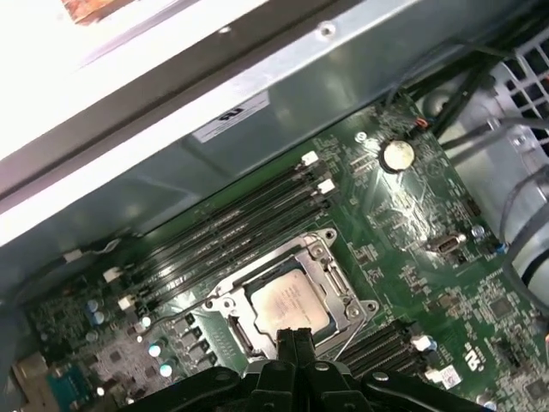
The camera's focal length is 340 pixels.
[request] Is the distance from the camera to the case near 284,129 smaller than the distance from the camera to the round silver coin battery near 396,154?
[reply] Yes.
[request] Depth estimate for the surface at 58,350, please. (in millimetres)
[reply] Approx. 222 mm.
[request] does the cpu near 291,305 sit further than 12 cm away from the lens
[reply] Yes.
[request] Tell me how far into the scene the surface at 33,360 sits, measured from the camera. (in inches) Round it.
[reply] Approx. 8 in.
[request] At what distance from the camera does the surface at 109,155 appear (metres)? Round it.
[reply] Approx. 0.08 m.
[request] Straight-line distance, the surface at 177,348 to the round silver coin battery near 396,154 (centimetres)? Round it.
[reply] Approx. 20 cm.
